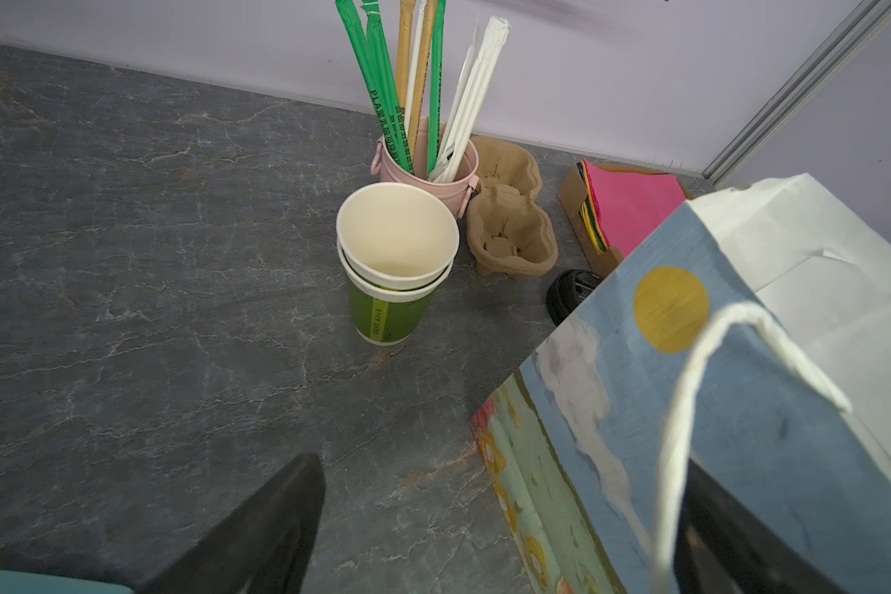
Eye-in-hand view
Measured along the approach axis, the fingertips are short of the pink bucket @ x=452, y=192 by 27 cm.
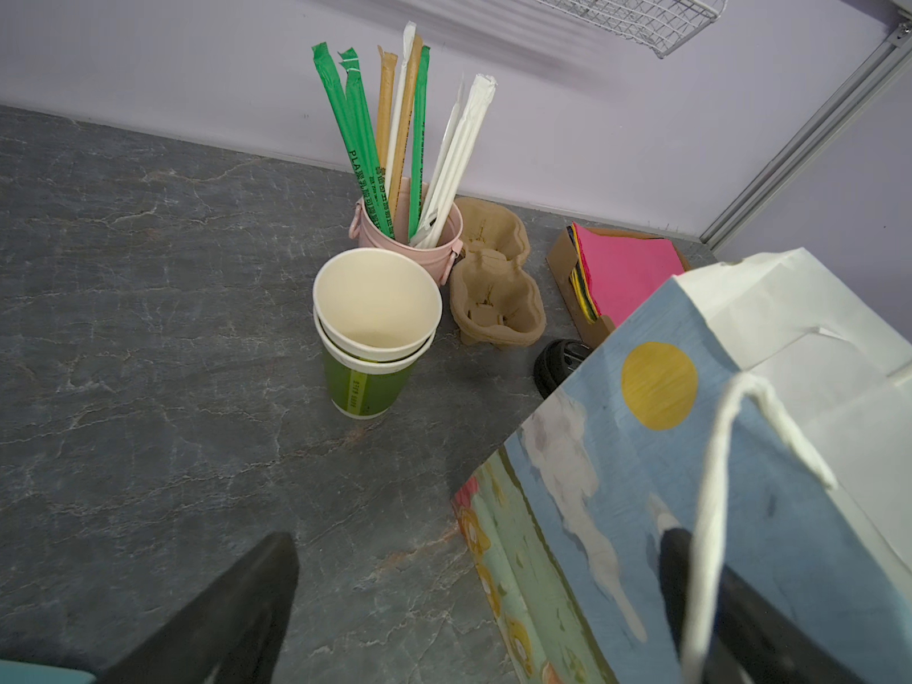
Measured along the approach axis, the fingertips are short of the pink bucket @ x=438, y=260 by 28 cm.
